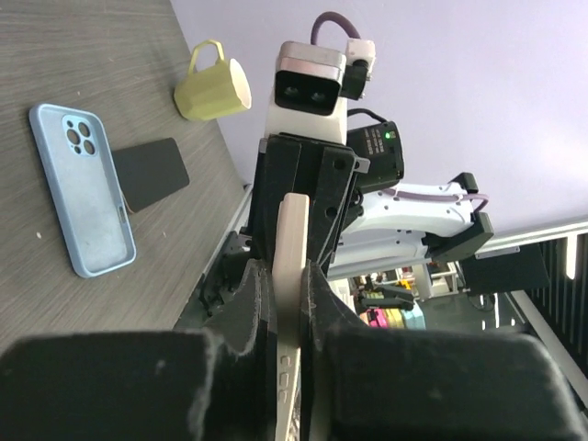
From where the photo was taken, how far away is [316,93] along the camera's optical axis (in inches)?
8.95

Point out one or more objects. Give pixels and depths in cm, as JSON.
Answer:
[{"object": "black phone", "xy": [152, 172], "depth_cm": 47.5}, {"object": "phone case", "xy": [83, 188], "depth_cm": 35.9}]

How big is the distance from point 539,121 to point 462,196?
43.3cm

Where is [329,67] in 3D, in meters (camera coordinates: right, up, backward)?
(0.020, 0.091, -0.212)

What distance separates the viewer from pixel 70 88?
37.7 centimetres

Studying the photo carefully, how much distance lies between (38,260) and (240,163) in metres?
0.566

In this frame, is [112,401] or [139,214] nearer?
[112,401]

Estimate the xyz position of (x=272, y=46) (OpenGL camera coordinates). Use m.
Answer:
(-0.045, 0.350, -0.713)

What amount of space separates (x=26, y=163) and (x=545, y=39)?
839mm

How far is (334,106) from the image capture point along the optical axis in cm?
23.6

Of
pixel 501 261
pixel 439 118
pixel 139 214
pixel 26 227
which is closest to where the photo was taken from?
pixel 26 227

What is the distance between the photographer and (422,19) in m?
0.669

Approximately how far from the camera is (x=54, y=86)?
0.357 meters

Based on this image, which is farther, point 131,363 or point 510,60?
point 510,60

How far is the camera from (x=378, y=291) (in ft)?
5.270

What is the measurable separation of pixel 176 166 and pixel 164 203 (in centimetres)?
6.7

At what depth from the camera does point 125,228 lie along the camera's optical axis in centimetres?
40.1

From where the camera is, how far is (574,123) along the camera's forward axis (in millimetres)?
731
